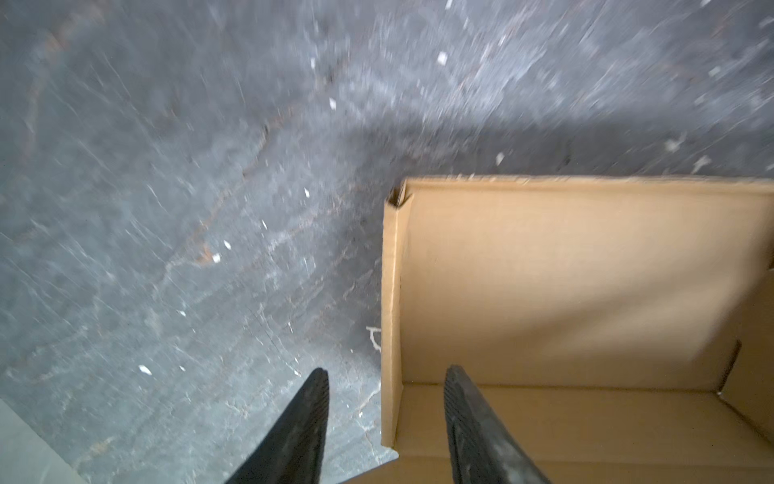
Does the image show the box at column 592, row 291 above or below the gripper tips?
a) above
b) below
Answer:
a) above
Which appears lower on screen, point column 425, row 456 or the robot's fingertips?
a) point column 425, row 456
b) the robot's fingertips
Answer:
a) point column 425, row 456
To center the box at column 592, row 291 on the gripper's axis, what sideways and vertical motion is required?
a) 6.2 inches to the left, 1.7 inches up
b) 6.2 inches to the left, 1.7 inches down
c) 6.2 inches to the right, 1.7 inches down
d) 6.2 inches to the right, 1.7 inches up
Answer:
c) 6.2 inches to the right, 1.7 inches down
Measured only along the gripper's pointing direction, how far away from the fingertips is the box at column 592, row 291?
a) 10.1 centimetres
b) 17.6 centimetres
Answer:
a) 10.1 centimetres
